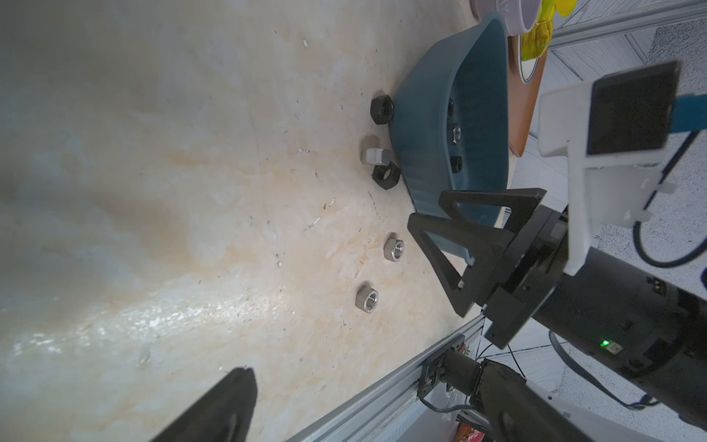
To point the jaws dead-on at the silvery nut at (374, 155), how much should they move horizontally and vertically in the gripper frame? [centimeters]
right 1.2cm / up 4.6cm
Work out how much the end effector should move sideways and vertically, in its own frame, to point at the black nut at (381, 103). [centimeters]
right 1.8cm / up 8.4cm
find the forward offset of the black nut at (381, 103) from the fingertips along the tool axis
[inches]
7.1in
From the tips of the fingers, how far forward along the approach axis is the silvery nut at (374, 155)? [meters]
0.160m
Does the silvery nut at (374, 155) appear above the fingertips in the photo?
yes
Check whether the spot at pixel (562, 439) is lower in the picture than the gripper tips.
yes
